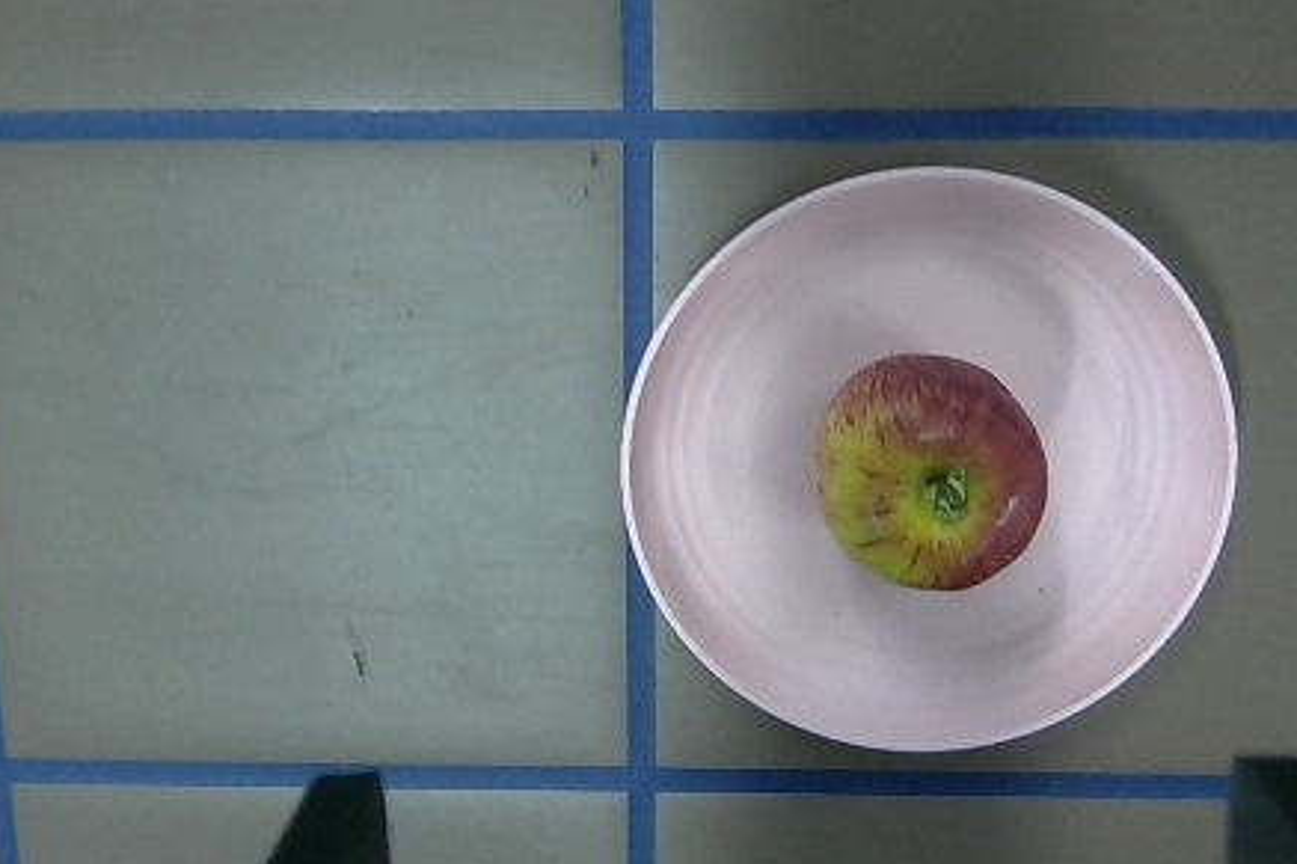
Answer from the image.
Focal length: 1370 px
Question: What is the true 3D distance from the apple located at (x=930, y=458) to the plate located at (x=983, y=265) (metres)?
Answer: Approx. 0.084 metres

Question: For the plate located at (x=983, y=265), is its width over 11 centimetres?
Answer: Yes

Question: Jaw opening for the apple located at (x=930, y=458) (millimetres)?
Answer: Approx. 67 millimetres

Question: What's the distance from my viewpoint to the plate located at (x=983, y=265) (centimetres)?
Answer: Approx. 45.5 centimetres

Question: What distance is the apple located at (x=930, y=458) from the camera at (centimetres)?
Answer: Approx. 40.1 centimetres

